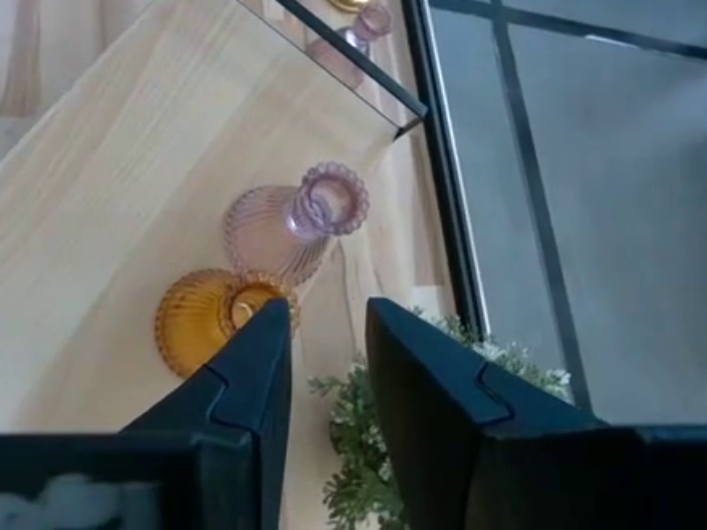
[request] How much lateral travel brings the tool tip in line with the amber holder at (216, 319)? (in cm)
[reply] 5.0 centimeters left
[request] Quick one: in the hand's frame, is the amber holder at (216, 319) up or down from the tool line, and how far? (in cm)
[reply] 8.1 centimeters down
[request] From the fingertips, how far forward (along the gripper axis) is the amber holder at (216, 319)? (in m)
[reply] 0.150 meters
